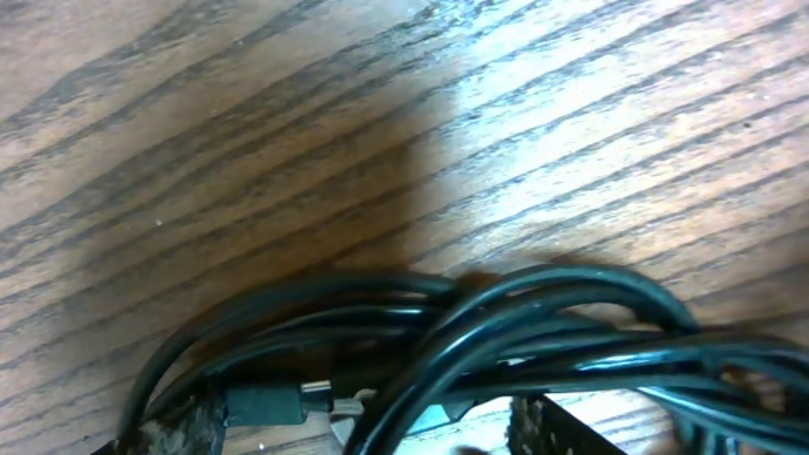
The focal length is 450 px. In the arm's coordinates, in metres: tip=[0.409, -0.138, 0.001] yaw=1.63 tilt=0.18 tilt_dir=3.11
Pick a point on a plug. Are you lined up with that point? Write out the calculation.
Plug: at (290, 403)
Where the gripper would land: (366, 404)
Gap right in the image ≈ -0.016 m
Gap up in the image ≈ -0.002 m
Image right, in the arm's axes = (cos(yaw), sin(yaw)) = (cos(1.63), sin(1.63)) = (-0.059, 0.998)
Image up, in the arm's axes = (-sin(yaw), cos(yaw)) = (-0.998, -0.059)
Move = gap right × image right + gap up × image up = -0.016 × (-0.059, 0.998) + (-0.002) × (-0.998, -0.059) = (0.003, -0.016) m
Target = tip + move = (0.409, -0.138) + (0.003, -0.016) = (0.412, -0.154) m
Distance to move = √(0.003² + (-0.016)²) = 0.016 m
Lined up (within 0.02 m)? 0.016 < 0.02, so yes
